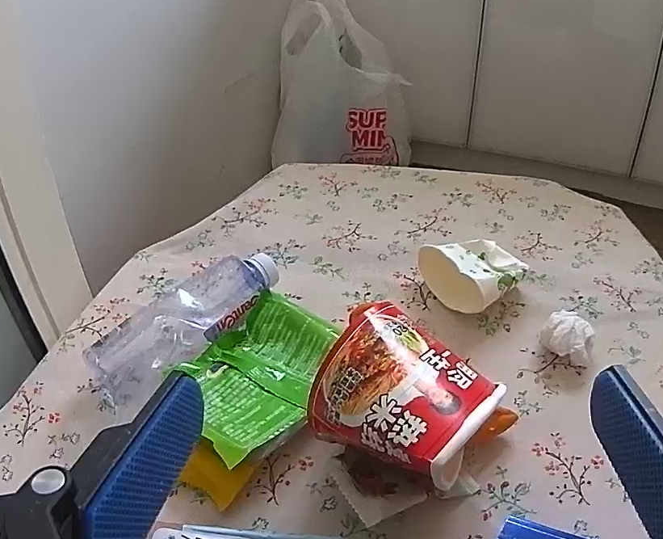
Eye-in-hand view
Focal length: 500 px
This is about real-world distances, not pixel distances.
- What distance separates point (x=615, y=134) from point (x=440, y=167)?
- About 43.2 centimeters.
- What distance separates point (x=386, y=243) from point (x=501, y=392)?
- About 28.5 centimeters.
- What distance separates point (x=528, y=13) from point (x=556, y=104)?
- About 21.8 centimeters.
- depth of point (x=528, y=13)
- About 88.0 centimeters from the camera.
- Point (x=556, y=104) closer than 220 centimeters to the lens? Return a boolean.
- True
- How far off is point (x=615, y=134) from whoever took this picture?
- Point (x=615, y=134) sits about 96.5 centimeters away.
